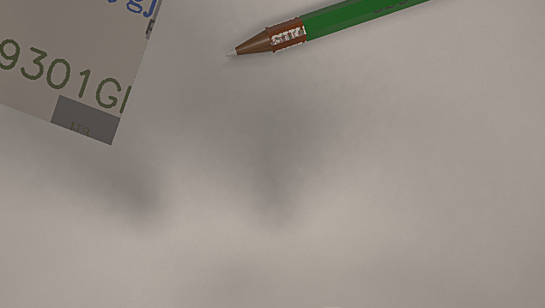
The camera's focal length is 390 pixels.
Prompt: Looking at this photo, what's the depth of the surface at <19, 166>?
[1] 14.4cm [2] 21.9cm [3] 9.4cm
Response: [1]

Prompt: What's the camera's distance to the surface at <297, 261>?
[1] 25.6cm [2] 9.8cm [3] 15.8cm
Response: [3]

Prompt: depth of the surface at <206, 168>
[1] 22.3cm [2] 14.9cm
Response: [2]

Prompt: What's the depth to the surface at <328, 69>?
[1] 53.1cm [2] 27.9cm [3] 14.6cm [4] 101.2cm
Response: [3]

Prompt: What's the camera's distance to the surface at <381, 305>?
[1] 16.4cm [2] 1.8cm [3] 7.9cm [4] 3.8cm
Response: [1]

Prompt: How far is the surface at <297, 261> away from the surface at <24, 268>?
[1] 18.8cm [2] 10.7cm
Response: [2]

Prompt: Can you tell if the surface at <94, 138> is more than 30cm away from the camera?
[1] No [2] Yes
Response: [1]

